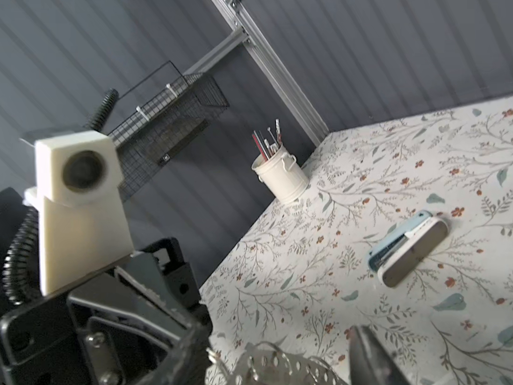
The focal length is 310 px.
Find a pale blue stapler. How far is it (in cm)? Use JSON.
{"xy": [410, 248], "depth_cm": 38.5}
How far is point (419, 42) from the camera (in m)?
0.601
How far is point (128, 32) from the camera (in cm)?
76.1
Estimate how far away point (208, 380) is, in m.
0.495
